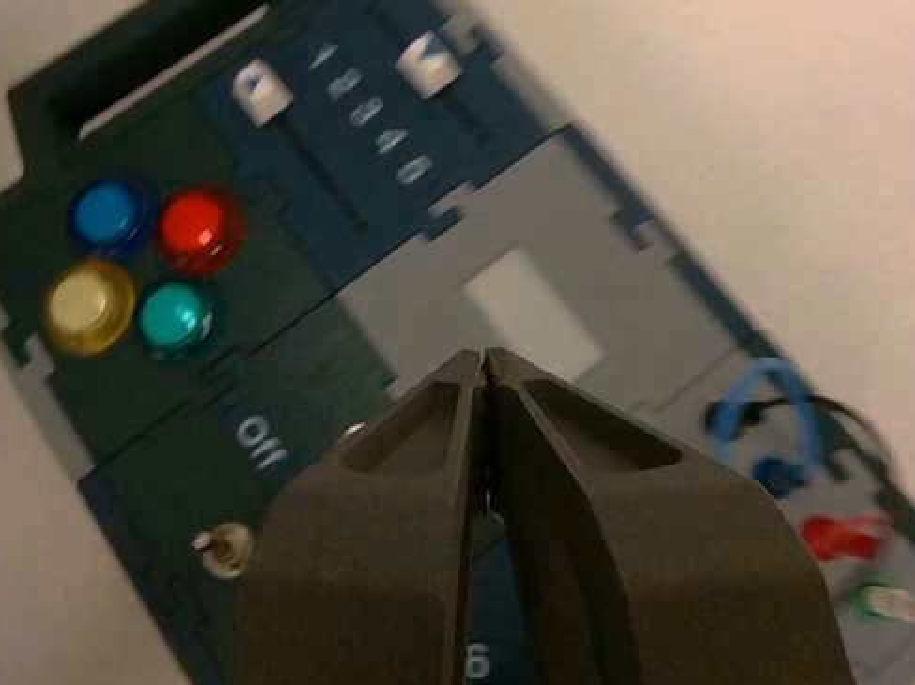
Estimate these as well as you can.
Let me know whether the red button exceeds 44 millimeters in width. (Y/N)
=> N
